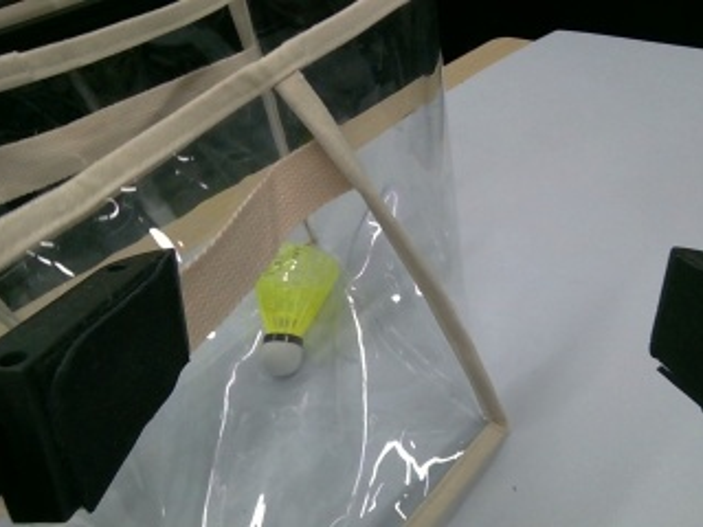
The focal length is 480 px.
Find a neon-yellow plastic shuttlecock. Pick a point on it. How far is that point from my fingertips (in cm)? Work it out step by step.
Where the fingertips would meet: at (429, 272), depth ≈ 11.2 cm
Neon-yellow plastic shuttlecock: at (288, 308), depth ≈ 32.0 cm
Forward = object depth - fingertip depth = 32.0 - 11.2 = 20.8 cm
Right of the fingertips ≈ -7.6 cm
Down from the fingertips ≈ 2.8 cm
Total distance = sqrt(forward^2 + right^2 + down^2) = sqrt(20.8^2 + (-7.6)^2 + 2.8^2) = 22.3 cm
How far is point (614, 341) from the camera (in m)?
0.291
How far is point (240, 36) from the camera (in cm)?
27.4
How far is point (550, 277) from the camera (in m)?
0.336
